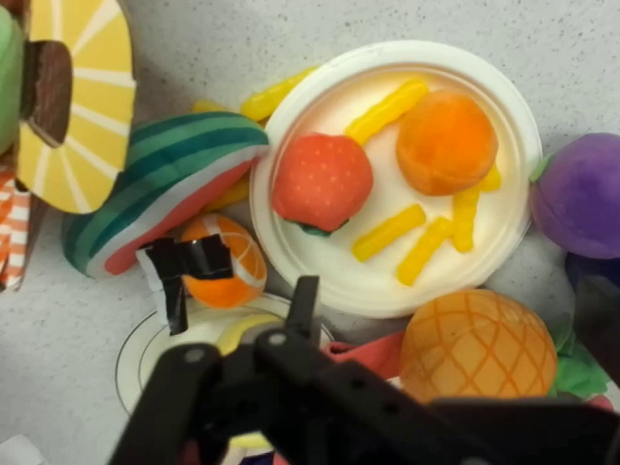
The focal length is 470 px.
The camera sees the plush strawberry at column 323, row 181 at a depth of 9.6 in.
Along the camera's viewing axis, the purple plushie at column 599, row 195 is 9.1 in out.
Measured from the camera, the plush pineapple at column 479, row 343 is 10.3 in away.
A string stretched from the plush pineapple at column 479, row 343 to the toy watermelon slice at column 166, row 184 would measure 7.3 in.
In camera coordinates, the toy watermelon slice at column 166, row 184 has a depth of 8.9 in.
